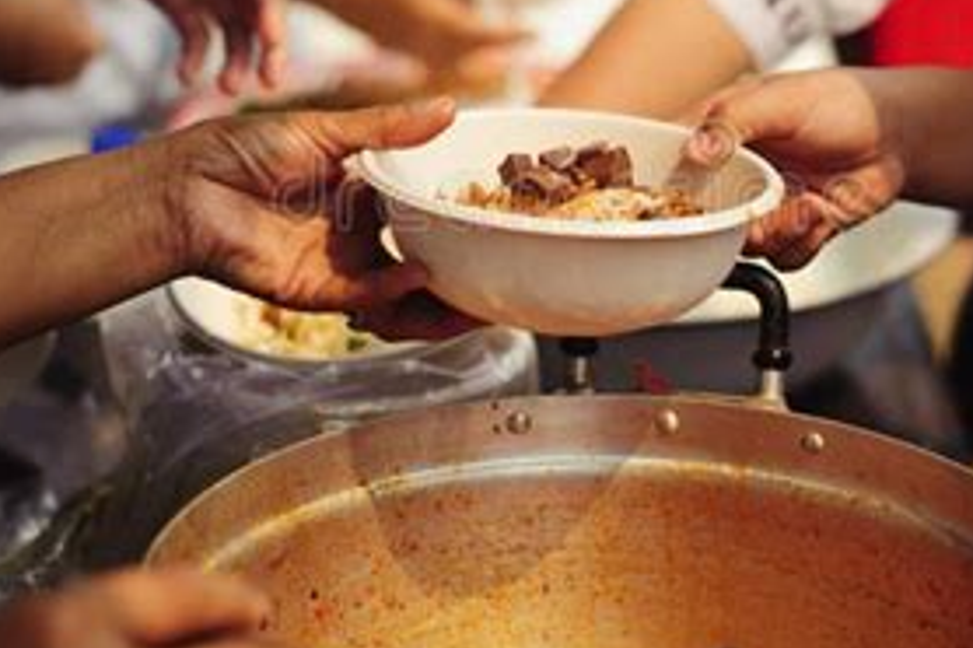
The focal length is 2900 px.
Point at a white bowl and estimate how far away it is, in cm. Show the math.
Pixel: (565, 250)
Edges: (386, 208), (743, 239)
Size in pixels = √((743 − 386)² + (239 − 208)²) = 358 px
Real size ≈ 14.0 cm
Depth = focal length × real size / size in pixels = 2900 × 14.0 / 358 = 113.4 cm
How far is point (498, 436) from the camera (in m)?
1.179
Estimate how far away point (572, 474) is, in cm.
118.3
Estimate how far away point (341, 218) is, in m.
1.235
